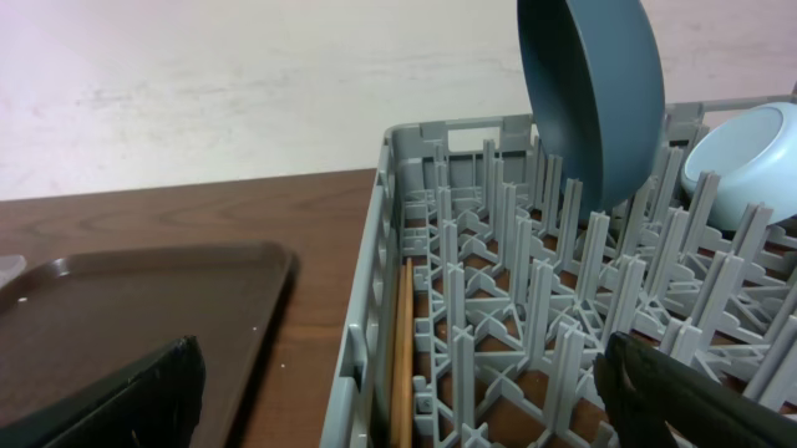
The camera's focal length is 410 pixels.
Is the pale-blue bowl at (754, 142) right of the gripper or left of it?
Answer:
To reach the pale-blue bowl at (754, 142), the hand has to go right.
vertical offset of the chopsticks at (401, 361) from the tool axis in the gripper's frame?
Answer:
The up/down move of the end effector in its own frame that lines it up with the chopsticks at (401, 361) is 12.7 centimetres down.
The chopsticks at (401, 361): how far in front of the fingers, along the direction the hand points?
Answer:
Along the gripper's pointing direction, the chopsticks at (401, 361) lie ahead of the fingertips by 13.7 centimetres.
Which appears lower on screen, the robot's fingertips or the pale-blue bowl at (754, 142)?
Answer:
The robot's fingertips are lower in the picture.
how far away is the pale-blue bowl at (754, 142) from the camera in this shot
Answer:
Measured from the camera, the pale-blue bowl at (754, 142) is 33.1 centimetres away.
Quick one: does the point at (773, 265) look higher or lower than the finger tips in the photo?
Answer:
In the photo, the point at (773, 265) appears higher than the finger tips.
